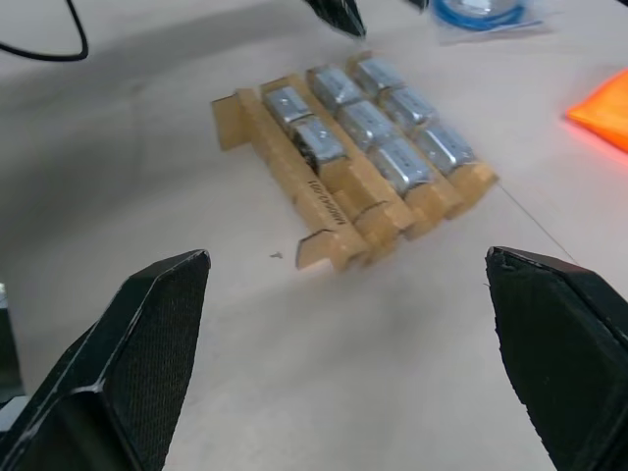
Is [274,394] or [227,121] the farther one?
[227,121]

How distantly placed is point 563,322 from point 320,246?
216 mm

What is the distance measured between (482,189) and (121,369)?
31.5 centimetres

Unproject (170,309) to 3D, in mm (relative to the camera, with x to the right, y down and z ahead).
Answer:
(-27, 15, 75)

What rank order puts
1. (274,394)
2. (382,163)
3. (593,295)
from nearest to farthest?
(593,295) → (274,394) → (382,163)

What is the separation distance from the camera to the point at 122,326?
6.2 centimetres

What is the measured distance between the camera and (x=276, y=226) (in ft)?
1.03

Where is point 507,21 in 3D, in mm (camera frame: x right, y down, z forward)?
(248, -264, 473)

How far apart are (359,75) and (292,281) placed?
205 millimetres

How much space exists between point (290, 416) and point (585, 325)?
0.676ft

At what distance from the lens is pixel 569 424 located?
6.6cm

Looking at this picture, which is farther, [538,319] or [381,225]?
[381,225]

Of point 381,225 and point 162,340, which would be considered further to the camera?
point 381,225

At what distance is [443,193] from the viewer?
11.68 inches

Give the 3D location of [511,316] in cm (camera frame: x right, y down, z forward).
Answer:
(4.5, 1.9, 8.5)

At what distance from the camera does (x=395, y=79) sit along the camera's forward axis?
0.36m

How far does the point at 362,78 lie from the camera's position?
35.7 centimetres

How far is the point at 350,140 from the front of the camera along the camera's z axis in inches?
12.56

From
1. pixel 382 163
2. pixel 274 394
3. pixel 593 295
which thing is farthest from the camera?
pixel 382 163

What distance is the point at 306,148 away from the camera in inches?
11.87

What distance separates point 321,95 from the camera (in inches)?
13.31

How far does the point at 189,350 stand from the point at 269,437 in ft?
0.57

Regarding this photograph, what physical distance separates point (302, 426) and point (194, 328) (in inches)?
6.84
